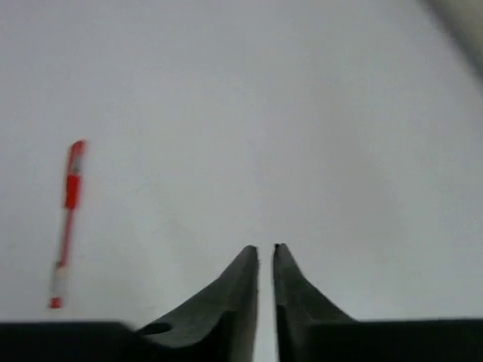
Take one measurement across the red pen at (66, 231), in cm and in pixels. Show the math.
True size: about 14.8 cm
Opposite edges: (56, 308), (78, 141)
Apparent size = sqrt((78 - 56)^2 + (308 - 141)^2) = 168 px
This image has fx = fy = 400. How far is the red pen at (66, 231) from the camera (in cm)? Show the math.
Distance = focal length * true size / apparent size = 400 * 14.8 / 168 = 35.2 cm
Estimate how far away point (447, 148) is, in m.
0.42
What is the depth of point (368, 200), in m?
0.38
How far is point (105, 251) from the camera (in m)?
0.33
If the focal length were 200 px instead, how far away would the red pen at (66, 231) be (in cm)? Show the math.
Distance = focal length * true size / apparent size = 200 * 14.8 / 168 = 17.6 cm
